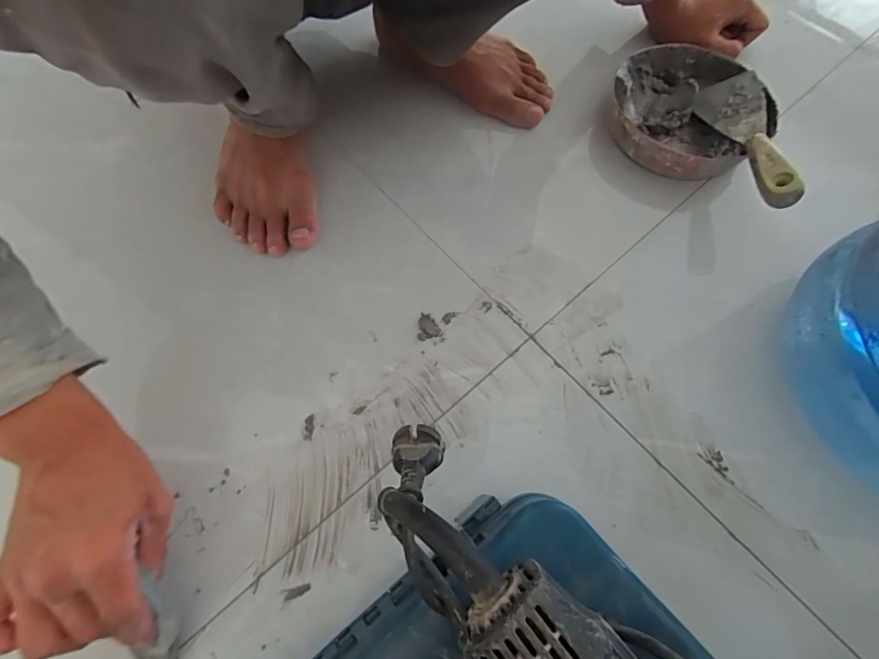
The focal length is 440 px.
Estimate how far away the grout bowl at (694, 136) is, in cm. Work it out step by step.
Edge pixels: (617, 70), (745, 70)
True size across the line of sight ≈ 14.8 cm
Size in the image = 745 − 617 = 128 px
Distance from the camera = focal length × true size ÷ size in the image = 440 × 14.8 ÷ 128 = 50.9 cm
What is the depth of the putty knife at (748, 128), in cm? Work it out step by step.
Edge pixels: (727, 78), (781, 209)
True size across the line of sight ≈ 14.6 cm
Size in the image = √((781 − 727)² + (209 − 78)²) = 142 px
Distance from the camera = focal length × true size ÷ size in the image = 440 × 14.6 ÷ 142 = 45.2 cm
